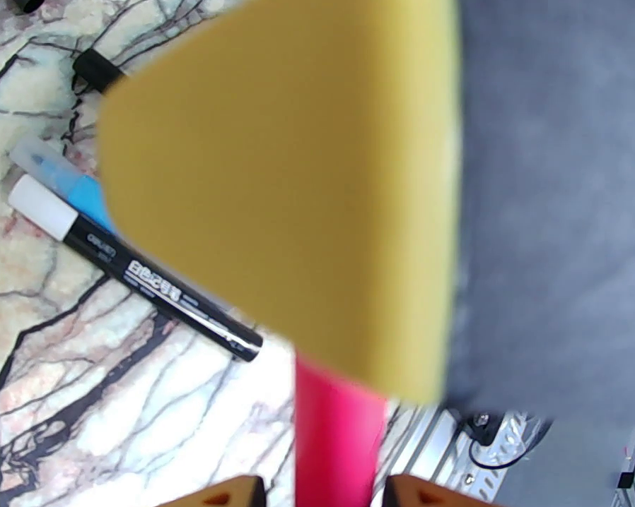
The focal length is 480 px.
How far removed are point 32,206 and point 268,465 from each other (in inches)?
6.72

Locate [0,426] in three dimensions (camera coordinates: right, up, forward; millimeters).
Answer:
(-135, -73, 154)

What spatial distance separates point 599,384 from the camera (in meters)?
0.037

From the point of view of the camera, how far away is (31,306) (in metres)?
0.174

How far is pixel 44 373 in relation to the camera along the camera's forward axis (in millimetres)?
172

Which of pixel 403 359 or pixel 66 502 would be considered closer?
pixel 403 359

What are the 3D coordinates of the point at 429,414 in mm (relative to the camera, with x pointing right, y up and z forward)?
(77, -111, 307)

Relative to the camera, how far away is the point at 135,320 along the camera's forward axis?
0.202 metres

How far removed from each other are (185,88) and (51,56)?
0.215 m

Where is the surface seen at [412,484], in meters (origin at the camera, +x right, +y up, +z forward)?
(0.018, -0.044, 0.080)

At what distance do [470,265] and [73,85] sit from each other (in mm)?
227

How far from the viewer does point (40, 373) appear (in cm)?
17.1

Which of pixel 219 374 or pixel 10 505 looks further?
pixel 219 374

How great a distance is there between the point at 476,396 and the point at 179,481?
0.674 feet

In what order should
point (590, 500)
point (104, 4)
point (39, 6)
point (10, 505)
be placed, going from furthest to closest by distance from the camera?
point (590, 500)
point (104, 4)
point (39, 6)
point (10, 505)

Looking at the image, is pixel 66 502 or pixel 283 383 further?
pixel 283 383

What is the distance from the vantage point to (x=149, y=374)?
7.93 inches

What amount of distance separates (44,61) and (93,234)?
0.316ft

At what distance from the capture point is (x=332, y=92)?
2.9cm

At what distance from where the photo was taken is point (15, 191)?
0.166 meters

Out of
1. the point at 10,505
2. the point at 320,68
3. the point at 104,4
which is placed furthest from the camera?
the point at 104,4

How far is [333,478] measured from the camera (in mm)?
74

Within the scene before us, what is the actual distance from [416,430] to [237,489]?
0.243 meters
